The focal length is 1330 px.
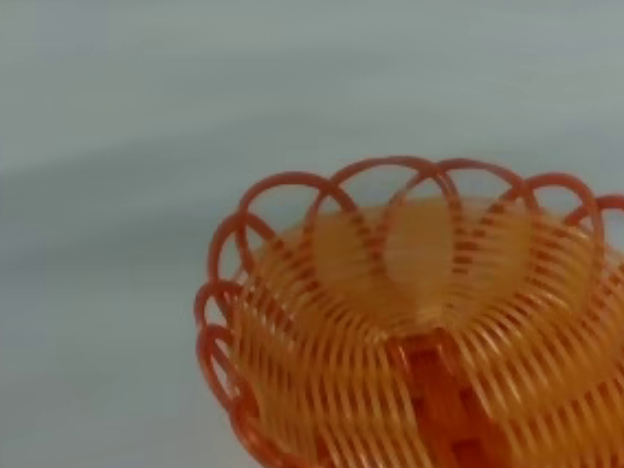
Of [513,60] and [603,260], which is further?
[513,60]

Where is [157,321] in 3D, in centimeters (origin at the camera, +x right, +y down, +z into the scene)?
(-5.0, 2.9, 43.0)

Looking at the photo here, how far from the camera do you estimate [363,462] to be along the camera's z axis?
0.332 m

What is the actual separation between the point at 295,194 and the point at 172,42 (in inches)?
8.47

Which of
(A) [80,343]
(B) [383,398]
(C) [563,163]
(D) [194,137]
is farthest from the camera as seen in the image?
(D) [194,137]

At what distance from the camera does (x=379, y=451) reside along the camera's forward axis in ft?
1.110

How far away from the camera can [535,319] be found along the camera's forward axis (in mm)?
377

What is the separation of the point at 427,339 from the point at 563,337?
0.128 ft

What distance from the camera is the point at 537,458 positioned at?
330 millimetres

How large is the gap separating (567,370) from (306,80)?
0.289 m

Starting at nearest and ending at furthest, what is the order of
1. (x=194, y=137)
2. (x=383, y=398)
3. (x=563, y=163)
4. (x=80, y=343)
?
(x=383, y=398) → (x=80, y=343) → (x=563, y=163) → (x=194, y=137)

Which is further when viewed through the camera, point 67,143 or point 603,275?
point 67,143

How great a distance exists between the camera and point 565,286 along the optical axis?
0.377 m

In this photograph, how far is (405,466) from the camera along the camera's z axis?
33.2cm

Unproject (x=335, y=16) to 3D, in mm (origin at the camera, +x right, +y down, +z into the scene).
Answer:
(12, -113, 692)

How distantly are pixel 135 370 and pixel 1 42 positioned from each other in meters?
0.369

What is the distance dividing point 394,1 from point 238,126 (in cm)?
16.6

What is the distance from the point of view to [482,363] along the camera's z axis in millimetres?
369

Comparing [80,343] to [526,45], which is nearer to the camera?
[80,343]

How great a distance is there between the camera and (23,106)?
0.629 meters

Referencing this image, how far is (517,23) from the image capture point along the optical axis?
0.643 meters

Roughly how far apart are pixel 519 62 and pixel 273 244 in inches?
9.59

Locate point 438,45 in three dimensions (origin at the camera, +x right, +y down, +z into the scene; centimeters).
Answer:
(6.0, -9.0, 63.2)
